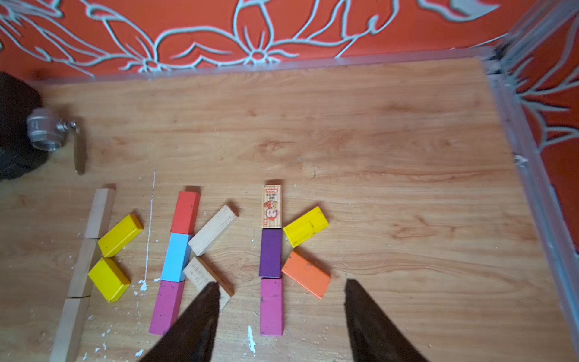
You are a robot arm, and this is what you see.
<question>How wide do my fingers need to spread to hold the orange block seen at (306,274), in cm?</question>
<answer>Around 3 cm.</answer>
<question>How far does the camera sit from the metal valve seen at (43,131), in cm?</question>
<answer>Around 37 cm.</answer>
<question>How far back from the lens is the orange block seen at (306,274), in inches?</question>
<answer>Around 11 in.</answer>
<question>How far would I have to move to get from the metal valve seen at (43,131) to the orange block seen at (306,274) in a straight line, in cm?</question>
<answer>Around 52 cm.</answer>
